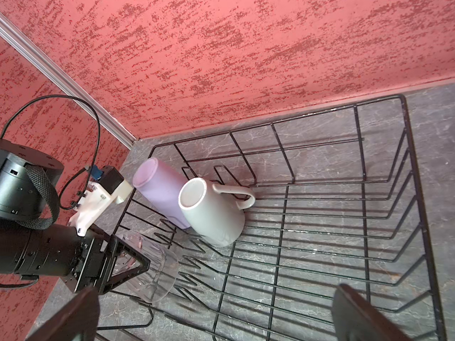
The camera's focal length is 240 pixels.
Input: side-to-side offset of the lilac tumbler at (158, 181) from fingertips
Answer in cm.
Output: left: 9.5cm
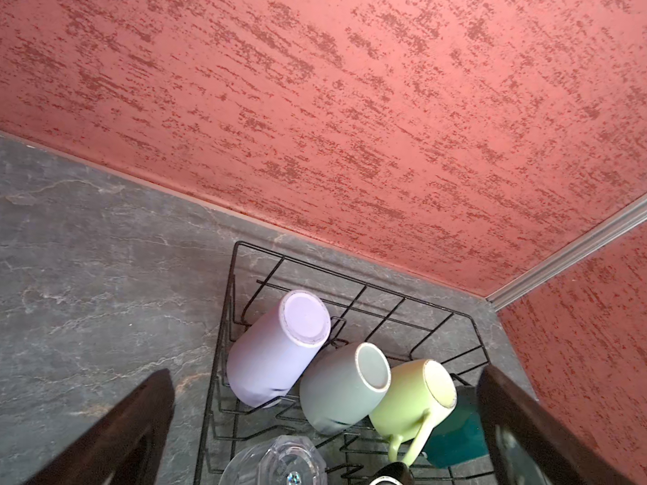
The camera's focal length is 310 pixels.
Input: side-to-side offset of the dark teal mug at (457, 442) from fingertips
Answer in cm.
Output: right: 18.0cm
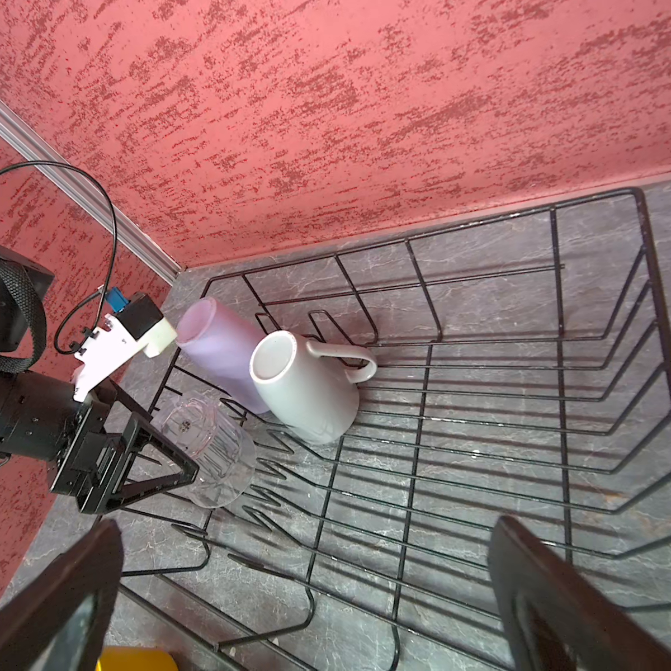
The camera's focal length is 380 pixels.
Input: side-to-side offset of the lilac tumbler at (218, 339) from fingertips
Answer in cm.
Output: left: 8.7cm
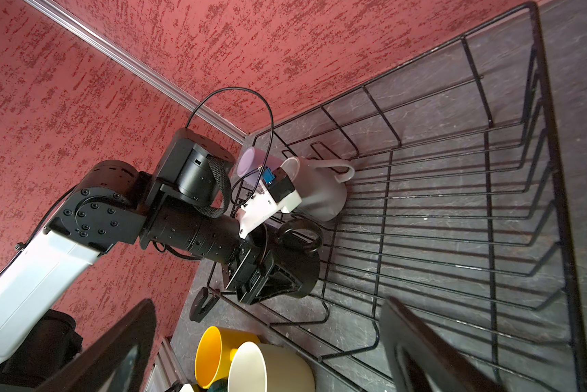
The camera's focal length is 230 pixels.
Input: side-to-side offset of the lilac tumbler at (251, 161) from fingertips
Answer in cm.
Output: left: 2.7cm
